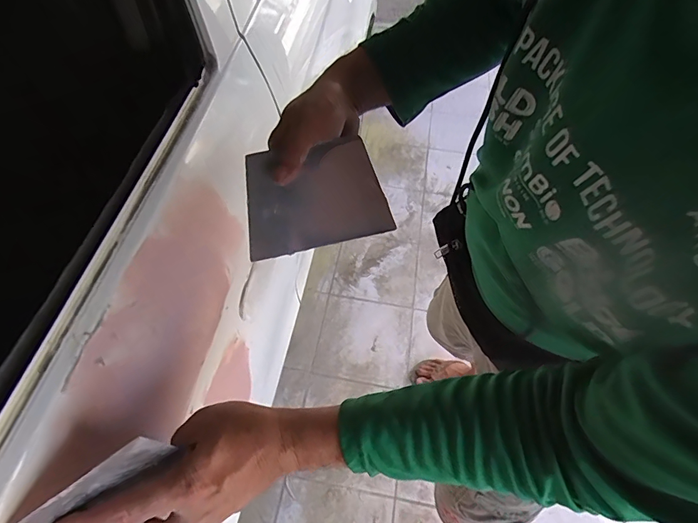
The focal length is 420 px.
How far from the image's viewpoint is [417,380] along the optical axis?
132.8cm

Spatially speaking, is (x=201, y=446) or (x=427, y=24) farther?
(x=427, y=24)

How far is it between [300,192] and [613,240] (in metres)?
0.258

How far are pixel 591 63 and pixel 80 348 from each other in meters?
0.390

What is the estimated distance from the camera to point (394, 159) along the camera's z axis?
202.8 cm

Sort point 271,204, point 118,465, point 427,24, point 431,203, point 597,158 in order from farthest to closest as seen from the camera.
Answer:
1. point 431,203
2. point 427,24
3. point 271,204
4. point 118,465
5. point 597,158

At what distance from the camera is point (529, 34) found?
261 mm

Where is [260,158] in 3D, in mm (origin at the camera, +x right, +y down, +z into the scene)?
(-82, -95, 386)

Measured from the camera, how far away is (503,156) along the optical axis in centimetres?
35.4

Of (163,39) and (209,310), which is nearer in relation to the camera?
(209,310)

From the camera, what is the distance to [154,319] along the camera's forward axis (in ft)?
1.265

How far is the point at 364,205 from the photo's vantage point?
41.1cm

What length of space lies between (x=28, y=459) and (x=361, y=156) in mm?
361

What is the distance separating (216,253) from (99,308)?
0.154 metres

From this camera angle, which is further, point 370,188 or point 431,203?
point 431,203

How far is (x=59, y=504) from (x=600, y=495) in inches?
14.42

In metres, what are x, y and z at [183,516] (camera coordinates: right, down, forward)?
(-0.124, 0.191, 0.305)

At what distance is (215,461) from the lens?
309mm

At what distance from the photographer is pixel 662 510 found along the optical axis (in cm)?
24.5

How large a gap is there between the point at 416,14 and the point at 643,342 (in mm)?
367

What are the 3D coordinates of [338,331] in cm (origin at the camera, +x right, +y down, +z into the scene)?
(-3.6, 24.4, 144.5)

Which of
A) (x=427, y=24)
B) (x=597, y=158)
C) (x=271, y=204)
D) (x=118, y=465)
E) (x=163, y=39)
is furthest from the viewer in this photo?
(x=163, y=39)

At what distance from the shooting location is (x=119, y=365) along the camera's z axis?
13.76 inches
